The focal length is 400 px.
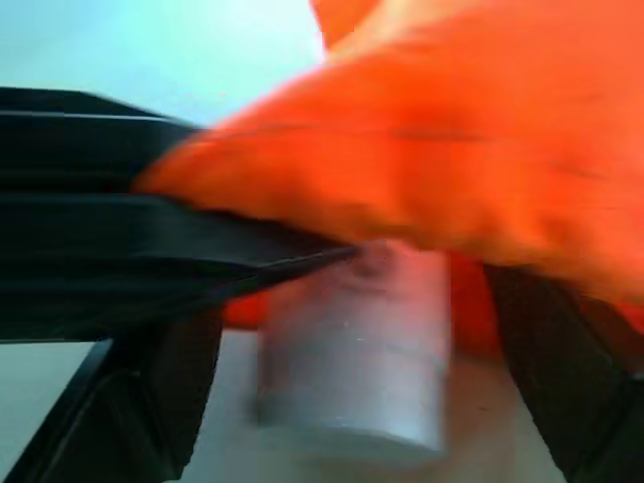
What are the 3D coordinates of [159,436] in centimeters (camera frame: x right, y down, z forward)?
(-2.5, 3.0, 6.1)

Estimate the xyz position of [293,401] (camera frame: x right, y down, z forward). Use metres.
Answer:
(-0.005, 0.031, 0.077)

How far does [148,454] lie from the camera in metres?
0.061

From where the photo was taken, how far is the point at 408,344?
76 millimetres

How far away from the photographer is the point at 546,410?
0.223 ft

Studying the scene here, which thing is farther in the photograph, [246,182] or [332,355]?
[332,355]

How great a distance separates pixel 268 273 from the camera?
0.051 m

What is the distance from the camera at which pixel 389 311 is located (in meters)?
0.076

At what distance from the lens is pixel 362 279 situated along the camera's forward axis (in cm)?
7.6

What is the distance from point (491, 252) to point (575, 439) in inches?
1.34

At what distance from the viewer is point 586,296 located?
61mm

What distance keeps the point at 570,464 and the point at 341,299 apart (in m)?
0.046

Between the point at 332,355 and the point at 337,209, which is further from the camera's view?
the point at 332,355

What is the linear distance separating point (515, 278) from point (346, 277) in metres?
0.032

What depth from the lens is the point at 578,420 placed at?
6.1 centimetres

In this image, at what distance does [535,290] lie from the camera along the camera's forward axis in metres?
0.068

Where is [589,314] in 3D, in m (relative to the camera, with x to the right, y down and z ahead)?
(0.041, 0.011, 0.060)

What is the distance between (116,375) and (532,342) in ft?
0.224

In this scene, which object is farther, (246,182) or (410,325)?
(410,325)
